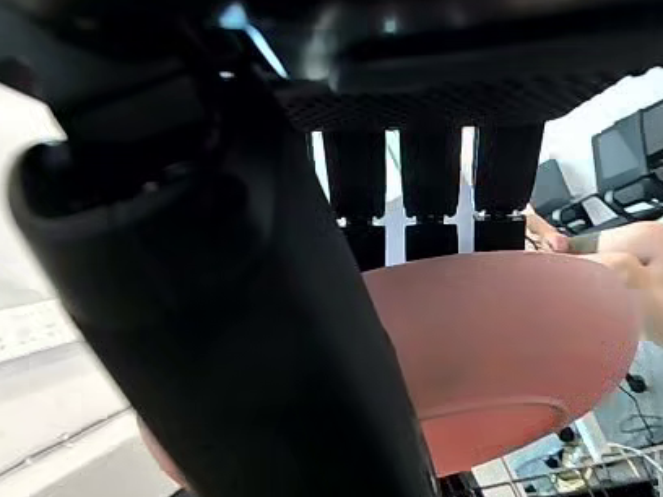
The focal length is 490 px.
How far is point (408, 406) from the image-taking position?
0.230 feet

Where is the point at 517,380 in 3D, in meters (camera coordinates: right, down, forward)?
(0.038, 0.027, 0.095)

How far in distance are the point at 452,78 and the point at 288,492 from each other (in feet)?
0.183

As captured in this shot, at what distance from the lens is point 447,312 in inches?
3.62

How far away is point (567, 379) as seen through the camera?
0.335 ft

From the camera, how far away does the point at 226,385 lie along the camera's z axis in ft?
0.184

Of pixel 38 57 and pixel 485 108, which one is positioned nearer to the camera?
pixel 38 57

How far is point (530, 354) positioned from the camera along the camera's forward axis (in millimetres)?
95

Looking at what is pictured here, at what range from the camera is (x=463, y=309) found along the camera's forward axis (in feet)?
0.303

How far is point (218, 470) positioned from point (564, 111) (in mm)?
73

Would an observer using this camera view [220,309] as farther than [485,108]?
No

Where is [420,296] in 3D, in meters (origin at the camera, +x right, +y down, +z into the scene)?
(0.017, 0.009, 0.093)

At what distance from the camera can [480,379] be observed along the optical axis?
0.093 metres

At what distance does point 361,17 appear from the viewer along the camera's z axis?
4.9 cm

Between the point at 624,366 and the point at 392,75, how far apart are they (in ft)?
0.350

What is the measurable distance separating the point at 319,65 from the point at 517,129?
6.1 centimetres

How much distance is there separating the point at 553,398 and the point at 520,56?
3.24 inches

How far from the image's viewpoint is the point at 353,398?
6.0cm

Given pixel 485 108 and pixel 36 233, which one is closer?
pixel 36 233

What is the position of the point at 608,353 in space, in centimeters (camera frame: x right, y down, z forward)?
(6.5, 2.5, 10.7)
